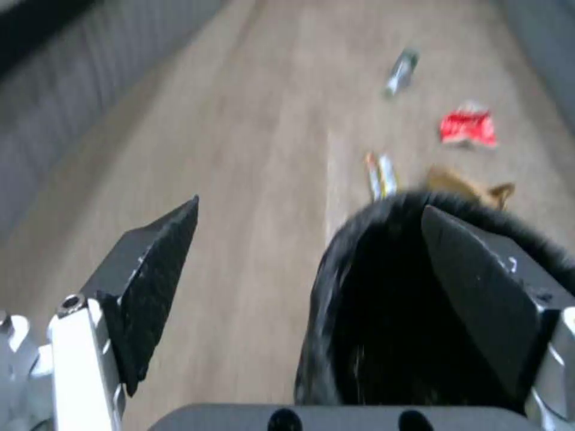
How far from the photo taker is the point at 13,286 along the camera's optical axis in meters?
0.446

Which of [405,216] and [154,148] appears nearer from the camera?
[405,216]

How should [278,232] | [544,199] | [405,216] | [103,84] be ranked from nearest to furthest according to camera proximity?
1. [405,216]
2. [278,232]
3. [103,84]
4. [544,199]

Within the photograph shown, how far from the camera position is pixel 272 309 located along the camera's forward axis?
0.497 meters

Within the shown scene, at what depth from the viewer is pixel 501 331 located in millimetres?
78

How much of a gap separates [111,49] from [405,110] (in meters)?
0.774

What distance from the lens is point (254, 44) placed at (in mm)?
940

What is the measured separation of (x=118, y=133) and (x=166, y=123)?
103mm

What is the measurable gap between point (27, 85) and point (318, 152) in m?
0.558

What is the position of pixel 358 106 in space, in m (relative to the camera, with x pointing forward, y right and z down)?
(0.839, 0.201, -0.230)

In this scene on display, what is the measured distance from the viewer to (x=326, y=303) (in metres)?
0.201

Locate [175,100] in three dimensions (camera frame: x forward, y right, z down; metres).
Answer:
(0.740, -0.286, -0.215)

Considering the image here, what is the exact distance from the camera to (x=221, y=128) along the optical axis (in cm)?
71.0

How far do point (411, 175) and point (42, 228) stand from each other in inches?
30.33

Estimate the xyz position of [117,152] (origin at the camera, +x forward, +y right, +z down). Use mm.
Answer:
(621, -368, -99)

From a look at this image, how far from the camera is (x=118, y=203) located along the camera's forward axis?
55.3 cm

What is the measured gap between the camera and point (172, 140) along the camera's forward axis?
66.3 centimetres

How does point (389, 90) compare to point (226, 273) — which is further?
point (389, 90)

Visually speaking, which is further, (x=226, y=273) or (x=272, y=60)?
(x=272, y=60)

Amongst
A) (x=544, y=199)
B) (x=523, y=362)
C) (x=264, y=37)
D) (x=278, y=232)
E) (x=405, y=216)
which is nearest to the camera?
(x=523, y=362)

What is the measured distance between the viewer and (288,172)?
666mm

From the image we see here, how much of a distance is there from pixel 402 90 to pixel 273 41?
0.435 meters

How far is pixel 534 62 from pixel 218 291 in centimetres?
134.9
